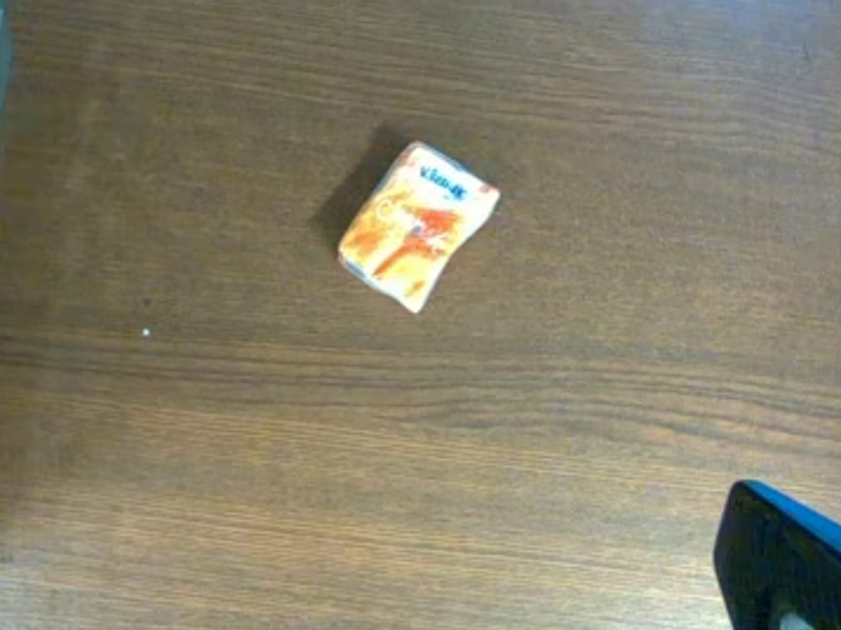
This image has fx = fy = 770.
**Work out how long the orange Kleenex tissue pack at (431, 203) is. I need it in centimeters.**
around 7.9 cm

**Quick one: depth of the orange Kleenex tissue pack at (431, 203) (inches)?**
Approximately 15.7 in.

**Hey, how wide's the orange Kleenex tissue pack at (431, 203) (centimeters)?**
I'd put it at 5.0 cm.

